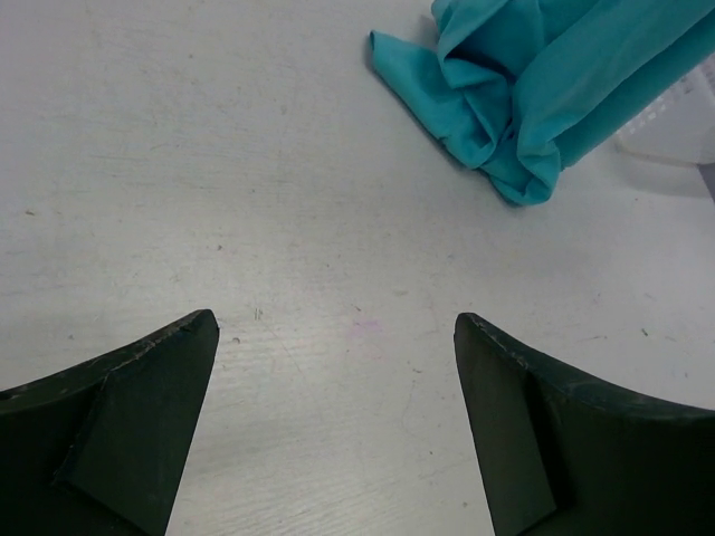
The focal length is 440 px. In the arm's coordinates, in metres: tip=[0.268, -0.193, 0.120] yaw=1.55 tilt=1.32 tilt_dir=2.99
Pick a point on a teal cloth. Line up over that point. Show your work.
Teal cloth: pixel (527, 83)
Where the gripper would land: (247, 371)
Gap right in the image: about 0.184 m
Gap up in the image: about 0.232 m
Image right, in the arm's axes = (cos(yaw), sin(yaw)) = (cos(1.55), sin(1.55)) = (0.021, 1.000)
Image up, in the arm's axes = (-sin(yaw), cos(yaw)) = (-1.000, 0.021)
Move = gap right * image right + gap up * image up = 0.184 * (0.021, 1.000) + 0.232 * (-1.000, 0.021) = (-0.228, 0.189) m
Target = tip + move = (0.268, -0.193) + (-0.228, 0.189) = (0.040, -0.004) m
Distance to move = sqrt((-0.228)^2 + 0.189^2) = 0.296 m
Lined up already (within 0.02 m)? 0.296 >= 0.02, so no
